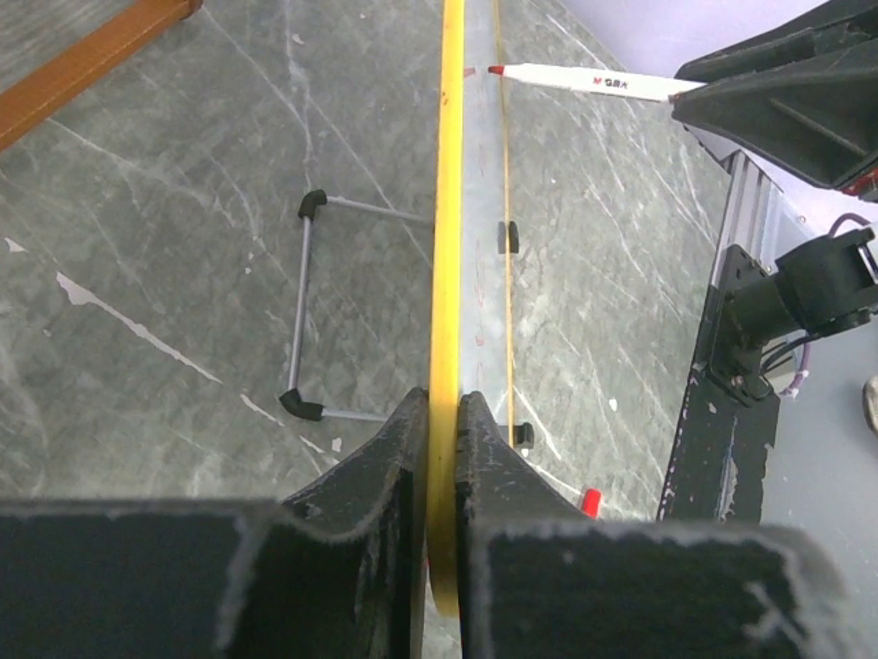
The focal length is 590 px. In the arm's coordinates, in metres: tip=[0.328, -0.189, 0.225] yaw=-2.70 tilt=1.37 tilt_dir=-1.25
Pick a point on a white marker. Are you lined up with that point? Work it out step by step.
White marker: at (574, 78)
Going straight down, the gripper lands at: (255, 514)
Gap right in the image ≈ 0.058 m
Gap up in the image ≈ 0.154 m
Image right, in the arm's axes = (cos(yaw), sin(yaw)) = (cos(-2.70), sin(-2.70)) = (-0.904, -0.427)
Image up, in the arm's axes = (-sin(yaw), cos(yaw)) = (0.427, -0.904)
Move = gap right * image right + gap up * image up = 0.058 * (-0.904, -0.427) + 0.154 * (0.427, -0.904) = (0.013, -0.164) m
Target = tip + move = (0.328, -0.189) + (0.013, -0.164) = (0.341, -0.353) m
Distance to move = sqrt(0.013^2 + (-0.164)^2) = 0.165 m
Lined up (within 0.02 m)? 0.165 >= 0.02, so no
